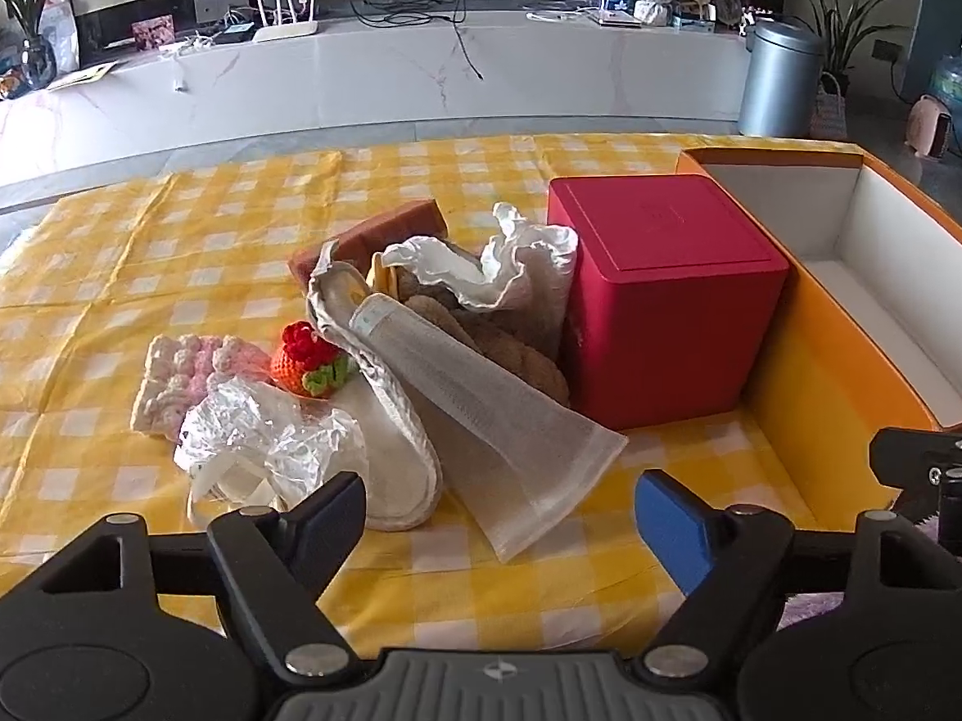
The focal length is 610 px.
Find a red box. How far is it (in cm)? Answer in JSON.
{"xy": [675, 283], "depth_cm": 31.4}
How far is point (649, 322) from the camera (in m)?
0.33
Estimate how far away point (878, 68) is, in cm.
214.0
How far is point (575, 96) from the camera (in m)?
1.85
